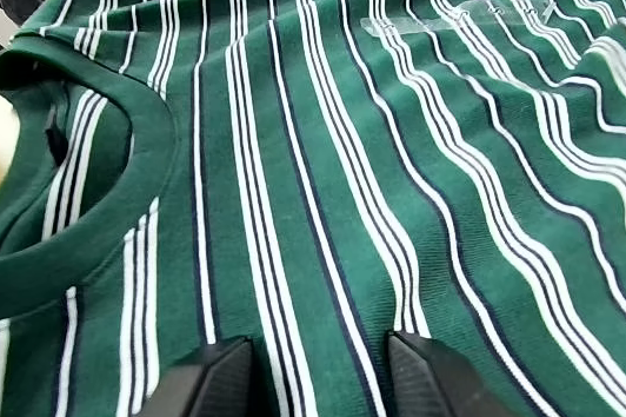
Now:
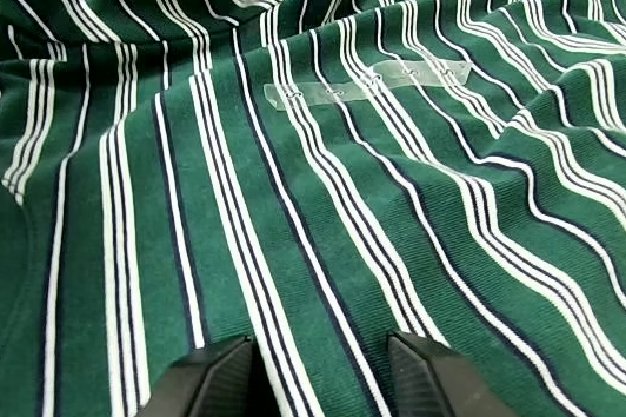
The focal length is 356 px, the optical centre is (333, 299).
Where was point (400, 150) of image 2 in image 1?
[483, 70]
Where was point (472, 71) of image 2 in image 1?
[553, 12]
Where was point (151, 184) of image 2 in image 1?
[273, 85]
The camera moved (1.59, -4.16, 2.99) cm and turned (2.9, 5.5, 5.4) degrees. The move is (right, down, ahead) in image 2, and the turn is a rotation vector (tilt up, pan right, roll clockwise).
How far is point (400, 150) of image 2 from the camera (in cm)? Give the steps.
In image 1: (483, 70)
Lens distortion: small
Without the rotation = (483, 70) rotated by (-2.9, -5.5, -5.4) degrees = (421, 91)
Parallax in y = 91 - 150 = -59 px
Pixels from centre = 91 - 299 = -208 px
Depth = (focal length * move down - pixels from centre * move ahead) / parallax = (356 * (-4.16) - (-208) * 2.99) / (-59) = (-1480.96 - (-621.92)) / (-59) = -859.04 / (-59) = 14.6 cm
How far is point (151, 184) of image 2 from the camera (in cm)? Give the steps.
In image 1: (273, 85)
Lens distortion: small
Without the rotation = (273, 85) rotated by (-2.9, -5.5, -5.4) degrees = (220, 112)
Parallax in y = 112 - 184 = -72 px
Pixels from centre = 112 - 299 = -187 px
Depth = (focal length * move down - pixels from centre * move ahead) / parallax = (356 * (-4.16) - (-187) * 2.99) / (-72) = (-1480.96 - (-559.13)) / (-72) = -921.83 / (-72) = 12.8 cm
